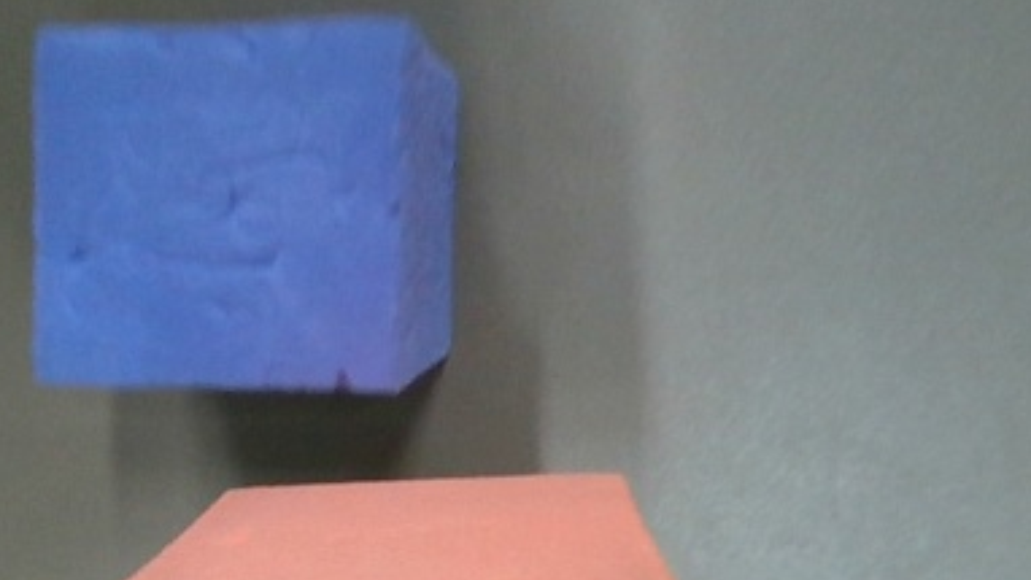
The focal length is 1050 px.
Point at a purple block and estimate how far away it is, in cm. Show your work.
Position in the image: (244, 179)
Opposite edges: (246, 25), (246, 389)
Span in the image = 389 - 25 = 364 px
True span ≈ 5.6 cm
Depth = focal length · true span / span in the image = 1050 · 5.6 / 364 = 16.2 cm
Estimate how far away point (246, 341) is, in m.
0.163
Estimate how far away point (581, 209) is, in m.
0.218
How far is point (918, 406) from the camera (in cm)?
21.5
